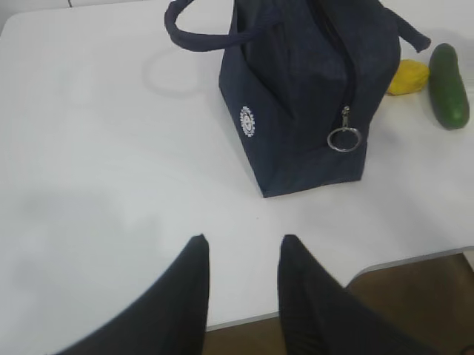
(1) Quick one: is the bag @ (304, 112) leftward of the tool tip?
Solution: no
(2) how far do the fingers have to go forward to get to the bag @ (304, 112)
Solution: 0.204m along the approach axis.
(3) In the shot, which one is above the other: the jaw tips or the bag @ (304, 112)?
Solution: The bag @ (304, 112) appears above the jaw tips in the shot.
